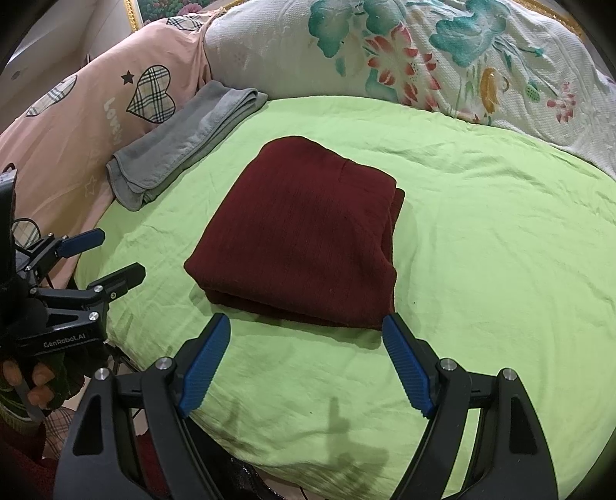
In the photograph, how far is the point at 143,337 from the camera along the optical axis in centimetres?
24.3

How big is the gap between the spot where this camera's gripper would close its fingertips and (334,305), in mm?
81

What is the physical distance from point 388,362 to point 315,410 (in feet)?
0.262

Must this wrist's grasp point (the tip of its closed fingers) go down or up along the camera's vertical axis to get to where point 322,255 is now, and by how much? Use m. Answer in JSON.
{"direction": "up", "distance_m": 0.037}

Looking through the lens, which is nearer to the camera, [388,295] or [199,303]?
[388,295]

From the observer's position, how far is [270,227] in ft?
0.763

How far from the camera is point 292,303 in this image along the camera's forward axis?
0.700 ft

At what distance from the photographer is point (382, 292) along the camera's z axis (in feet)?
0.654

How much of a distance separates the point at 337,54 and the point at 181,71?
18.45 inches

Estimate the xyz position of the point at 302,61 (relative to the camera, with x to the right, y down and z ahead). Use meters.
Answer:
(-0.011, -0.493, 0.455)

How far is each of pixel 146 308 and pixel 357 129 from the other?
483 millimetres

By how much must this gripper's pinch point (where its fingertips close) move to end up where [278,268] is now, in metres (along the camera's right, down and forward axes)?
(-0.027, -0.024, 0.094)

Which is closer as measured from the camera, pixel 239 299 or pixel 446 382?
pixel 446 382

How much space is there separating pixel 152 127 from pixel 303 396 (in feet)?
2.471

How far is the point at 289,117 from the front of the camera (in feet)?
1.639

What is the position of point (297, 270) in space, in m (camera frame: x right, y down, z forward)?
(-0.009, 0.014, 0.223)

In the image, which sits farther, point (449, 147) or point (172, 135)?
point (172, 135)

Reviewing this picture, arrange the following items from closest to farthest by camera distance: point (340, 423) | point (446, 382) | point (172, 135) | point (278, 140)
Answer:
point (446, 382) → point (340, 423) → point (278, 140) → point (172, 135)

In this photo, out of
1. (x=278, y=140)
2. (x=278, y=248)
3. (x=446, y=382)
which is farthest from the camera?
(x=278, y=140)

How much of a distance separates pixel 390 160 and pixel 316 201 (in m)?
0.212

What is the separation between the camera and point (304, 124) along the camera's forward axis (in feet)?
1.543

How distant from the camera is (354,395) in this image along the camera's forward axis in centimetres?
18.2

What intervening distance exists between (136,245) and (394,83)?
64.3cm

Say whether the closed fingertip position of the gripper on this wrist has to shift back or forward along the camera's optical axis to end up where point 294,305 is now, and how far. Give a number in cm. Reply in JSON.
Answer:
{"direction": "forward", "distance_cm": 8.4}

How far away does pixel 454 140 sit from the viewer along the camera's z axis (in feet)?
1.185

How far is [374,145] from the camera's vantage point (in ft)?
1.280

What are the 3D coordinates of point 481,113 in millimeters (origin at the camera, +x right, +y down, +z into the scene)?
(403, -327, 361)
